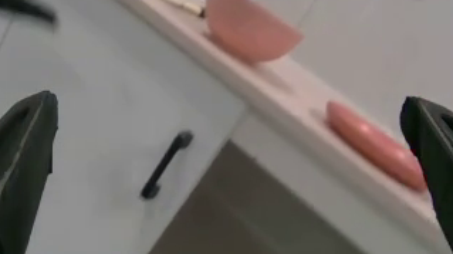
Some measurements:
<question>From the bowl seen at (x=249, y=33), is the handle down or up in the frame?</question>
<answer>down</answer>
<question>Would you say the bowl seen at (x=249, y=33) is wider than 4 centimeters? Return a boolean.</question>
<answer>true</answer>
